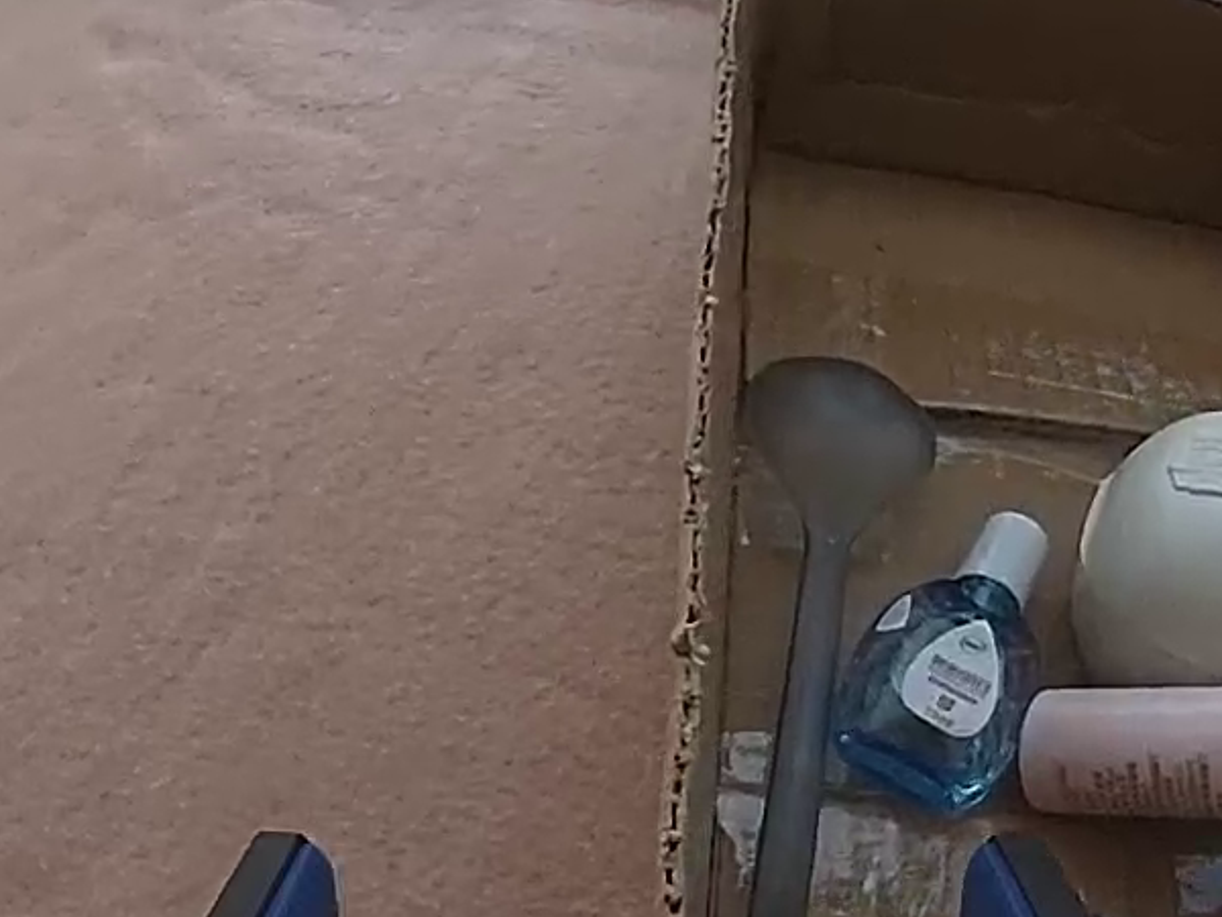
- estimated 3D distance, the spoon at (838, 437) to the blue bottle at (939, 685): 58 mm
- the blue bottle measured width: 29 mm
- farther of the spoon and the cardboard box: the cardboard box
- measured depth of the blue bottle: 192 mm
